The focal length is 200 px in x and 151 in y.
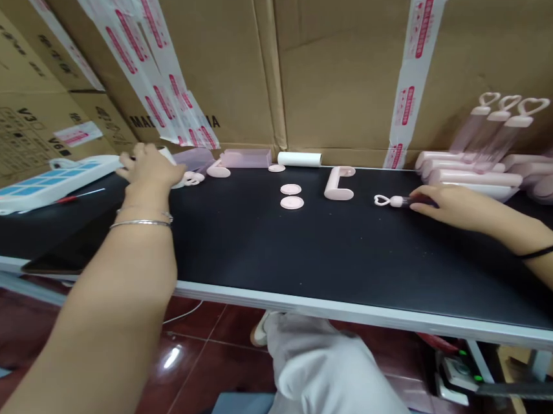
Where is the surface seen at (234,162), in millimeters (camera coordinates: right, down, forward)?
(-97, -143, 505)

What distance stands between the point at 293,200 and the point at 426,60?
369 mm

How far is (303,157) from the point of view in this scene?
452 mm

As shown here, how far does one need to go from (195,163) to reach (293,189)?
280 mm

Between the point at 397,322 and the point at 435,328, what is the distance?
0.03m

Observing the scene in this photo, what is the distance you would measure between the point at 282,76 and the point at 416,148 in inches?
12.87

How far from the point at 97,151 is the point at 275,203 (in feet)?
1.77

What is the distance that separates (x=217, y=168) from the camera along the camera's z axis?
448 mm

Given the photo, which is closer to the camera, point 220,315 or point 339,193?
point 339,193

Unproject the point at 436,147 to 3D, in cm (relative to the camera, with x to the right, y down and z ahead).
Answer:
(33.8, -16.8, 38.6)

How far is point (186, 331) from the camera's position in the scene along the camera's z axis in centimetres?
91.2

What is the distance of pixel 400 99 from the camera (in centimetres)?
34.0

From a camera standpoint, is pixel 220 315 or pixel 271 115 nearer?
pixel 271 115

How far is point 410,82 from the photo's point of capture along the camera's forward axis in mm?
319

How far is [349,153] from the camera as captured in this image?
0.45m

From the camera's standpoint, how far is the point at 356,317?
0.615ft

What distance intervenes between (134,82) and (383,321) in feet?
2.19

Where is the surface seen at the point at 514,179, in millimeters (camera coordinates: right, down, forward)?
(373, -57, 274)

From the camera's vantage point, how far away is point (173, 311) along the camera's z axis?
3.499 ft

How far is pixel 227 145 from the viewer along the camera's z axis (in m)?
0.51
